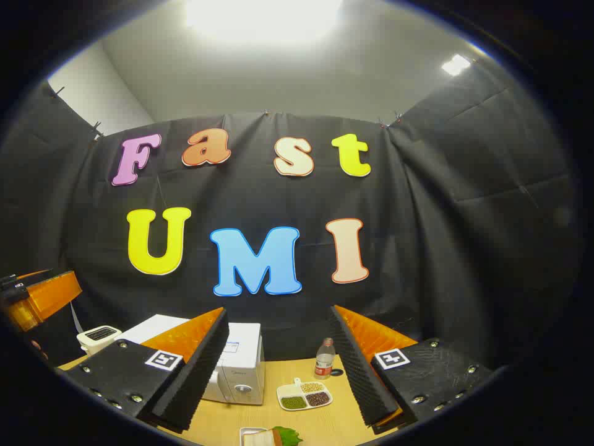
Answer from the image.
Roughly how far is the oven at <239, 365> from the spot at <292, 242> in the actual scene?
Roughly 54.3cm
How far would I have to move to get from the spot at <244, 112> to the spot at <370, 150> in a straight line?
Roughly 68.8cm
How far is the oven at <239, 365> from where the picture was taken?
Roughly 32.9cm
